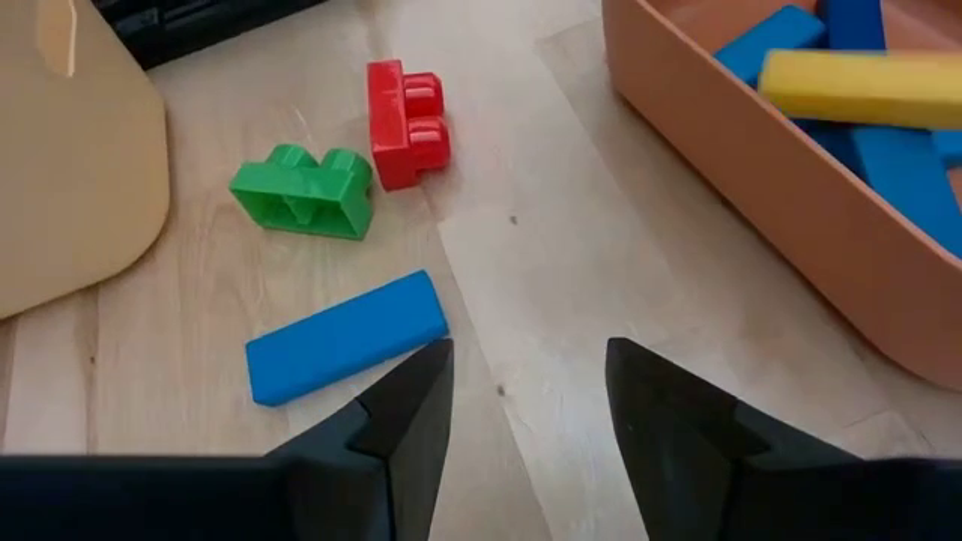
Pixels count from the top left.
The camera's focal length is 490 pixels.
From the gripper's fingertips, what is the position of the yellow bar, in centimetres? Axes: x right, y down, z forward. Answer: (15.2, -9.1, 8.1)
